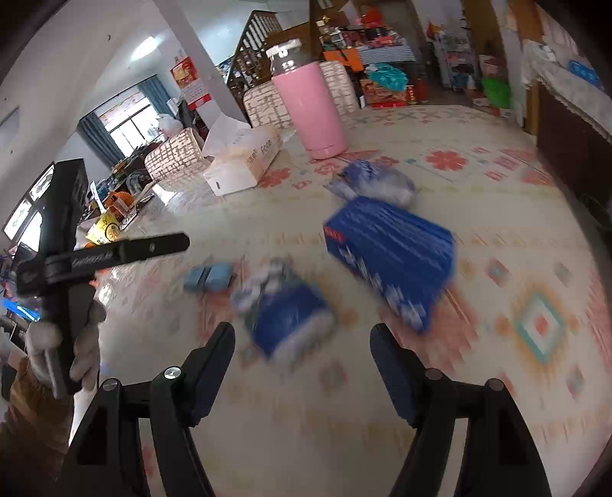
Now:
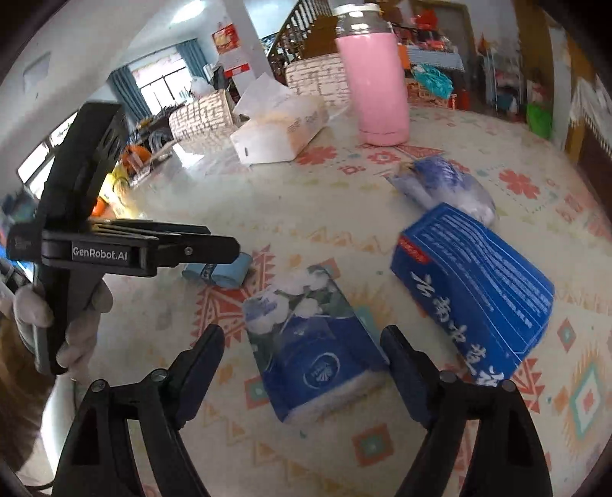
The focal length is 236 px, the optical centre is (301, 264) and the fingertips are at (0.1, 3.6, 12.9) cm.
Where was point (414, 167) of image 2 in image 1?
[343, 173]
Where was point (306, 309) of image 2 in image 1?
[270, 287]
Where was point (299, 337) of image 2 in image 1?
[268, 307]
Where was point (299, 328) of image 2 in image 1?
[268, 301]
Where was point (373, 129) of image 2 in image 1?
[315, 146]
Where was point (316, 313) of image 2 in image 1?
[278, 288]
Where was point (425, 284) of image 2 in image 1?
[349, 256]
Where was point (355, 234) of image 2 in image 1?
[305, 233]
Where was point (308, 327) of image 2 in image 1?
[273, 299]
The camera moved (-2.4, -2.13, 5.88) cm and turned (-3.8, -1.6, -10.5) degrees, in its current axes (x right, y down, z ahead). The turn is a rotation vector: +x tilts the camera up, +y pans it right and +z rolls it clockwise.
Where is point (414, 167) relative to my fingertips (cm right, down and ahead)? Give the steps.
Match in image 1: (343, 173)
Lens distortion: too large to triangulate
Estimated depth ≈ 16.3 cm
Right of the camera ≈ 9.1 cm
Down from the camera ≈ -7.8 cm
From the fingertips = (right, down, depth) - fingertips = (9.1, -7.8, 16.3) - (0.1, 3.6, 12.9) = (9.0, -11.4, 3.4) cm
Would closing now pinch that exact spot? no
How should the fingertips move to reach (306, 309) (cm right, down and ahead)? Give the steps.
Match in image 1: (270, 287)
Lens distortion: small
With the camera's turn undone = (270, 287) rotated by (3.8, 1.6, 10.5) degrees = (275, 266)
Disparity in y = 266 - 309 = -43 px
Pixels from centre = 266 - 264 = 2 px
Depth = (focal length * move down - pixels from centre * move ahead) / disparity = (236 * (-2.13) - 2 * 5.88) / (-43) = (-502.68 - 11.76) / (-43) = -514.44 / (-43) = 12.0 cm
Right of the camera = (x - centre x) * depth / focal length = (306 - 301) * 12.0 / 236 = 0.3 cm
Down from the camera = (y - centre y) * depth / focal length = (309 - 264) * 12.0 / 236 = 2.3 cm
From the fingertips = (right, down, depth) - fingertips = (0.3, 2.3, 12.0) - (0.1, 3.6, 12.9) = (0.2, -1.3, -0.9) cm
Would closing now pinch that exact spot? maybe
